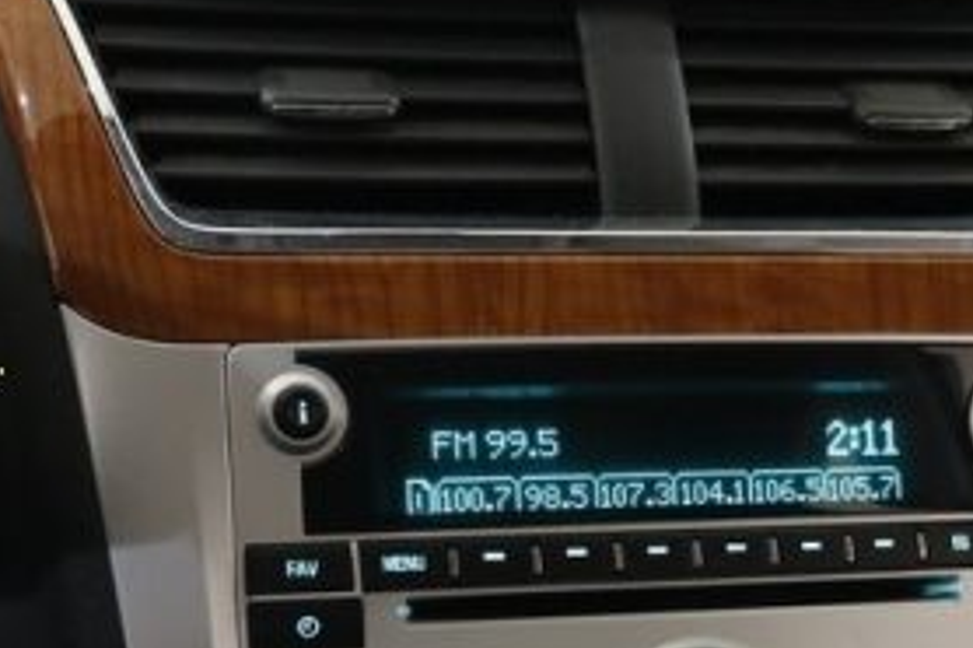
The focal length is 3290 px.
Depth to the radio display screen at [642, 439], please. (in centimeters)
73.6cm
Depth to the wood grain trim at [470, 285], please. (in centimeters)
72.2cm
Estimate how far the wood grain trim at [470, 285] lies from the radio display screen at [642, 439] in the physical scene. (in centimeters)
5.2cm
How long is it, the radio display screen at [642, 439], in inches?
5.8in
